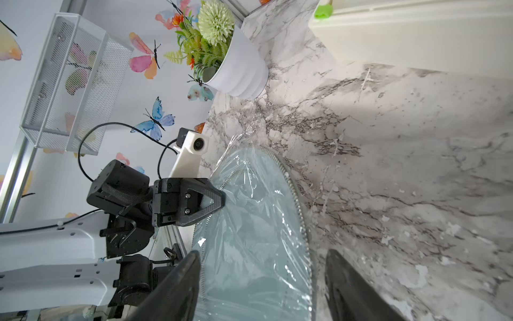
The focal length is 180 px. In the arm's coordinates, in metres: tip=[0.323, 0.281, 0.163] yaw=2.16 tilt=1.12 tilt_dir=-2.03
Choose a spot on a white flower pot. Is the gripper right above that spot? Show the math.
White flower pot: pixel (241, 76)
Spot straight below the gripper: (363, 256)
Error right in the picture ≈ -0.141 m
Error up in the picture ≈ 0.306 m
Picture right, in the arm's axes = (cos(yaw), sin(yaw)) = (cos(2.16), sin(2.16)) = (-0.556, 0.831)
Picture up, in the arm's axes = (-sin(yaw), cos(yaw)) = (-0.831, -0.556)
Move = error right × picture right + error up × picture up = -0.141 × (-0.556, 0.831) + 0.306 × (-0.831, -0.556) = (-0.176, -0.287) m
New position = tip + move = (0.323, 0.281) + (-0.176, -0.287) = (0.147, -0.006) m
Length of the move = √((-0.176)² + (-0.287)²) = 0.337 m
Lined up (within 0.02 m)? 0.337 ≥ 0.02, so no
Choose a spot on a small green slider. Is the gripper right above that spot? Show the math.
Small green slider: pixel (325, 10)
Spot straight below the gripper: (363, 256)
Error right in the picture ≈ 0.042 m, after correcting for the viewing angle (in raw pixels, the point is left of the landing spot)
Error up in the picture ≈ 0.248 m
Picture right, in the arm's axes = (cos(yaw), sin(yaw)) = (cos(2.16), sin(2.16)) = (-0.556, 0.831)
Picture up, in the arm's axes = (-sin(yaw), cos(yaw)) = (-0.831, -0.556)
Move = error right × picture right + error up × picture up = 0.042 × (-0.556, 0.831) + 0.248 × (-0.831, -0.556) = (-0.229, -0.103) m
New position = tip + move = (0.323, 0.281) + (-0.229, -0.103) = (0.094, 0.178) m
Length of the move = √((-0.229)² + (-0.103)²) = 0.251 m
Lined up (within 0.02 m)? 0.251 ≥ 0.02, so no
